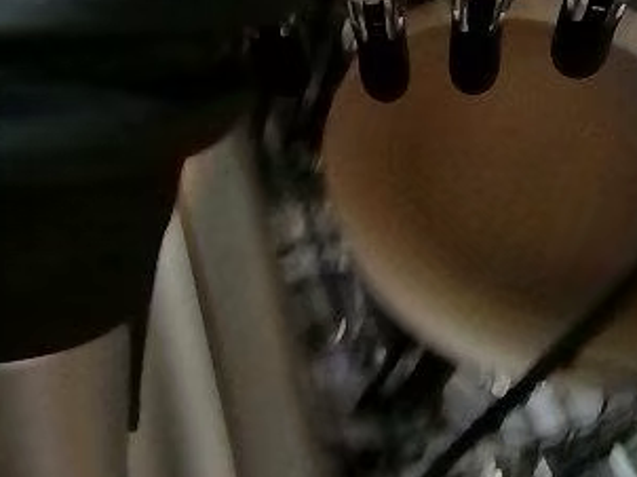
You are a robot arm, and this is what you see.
- what's the real distance the surface at 60,32 to the surface at 74,292
- 1.5 inches.
- Depth reading at the surface at 45,106?
- 2.7 inches.
- what depth is the surface at 22,210 at
- 2.9 inches.
